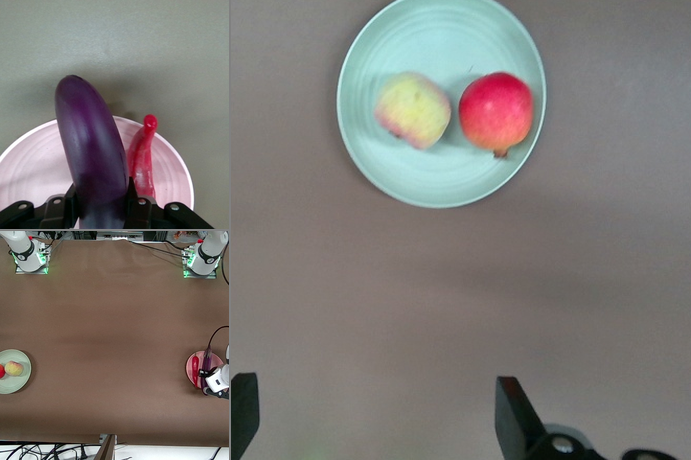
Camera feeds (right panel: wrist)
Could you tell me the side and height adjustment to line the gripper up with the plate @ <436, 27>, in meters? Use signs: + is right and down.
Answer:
0.045, -0.251
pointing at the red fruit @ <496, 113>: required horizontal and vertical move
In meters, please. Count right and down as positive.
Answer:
0.100, -0.154
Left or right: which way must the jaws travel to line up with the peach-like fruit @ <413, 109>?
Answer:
right
